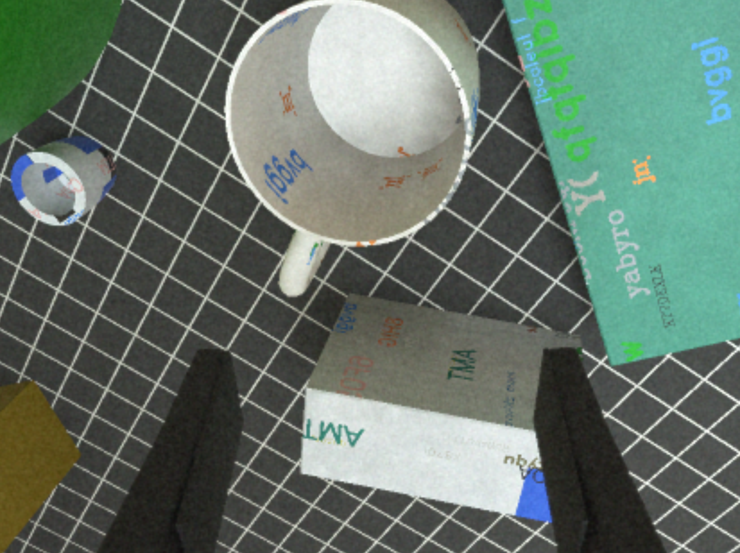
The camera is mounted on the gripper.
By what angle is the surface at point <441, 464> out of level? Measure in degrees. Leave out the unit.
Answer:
0
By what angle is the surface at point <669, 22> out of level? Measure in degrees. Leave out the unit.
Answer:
0
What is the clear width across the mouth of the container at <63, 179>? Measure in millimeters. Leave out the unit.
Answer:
22
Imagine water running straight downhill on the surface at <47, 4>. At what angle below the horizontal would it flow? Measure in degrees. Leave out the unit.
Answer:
86
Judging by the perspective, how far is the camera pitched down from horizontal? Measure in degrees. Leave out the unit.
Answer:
61
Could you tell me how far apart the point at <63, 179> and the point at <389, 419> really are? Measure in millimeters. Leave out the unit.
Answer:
176
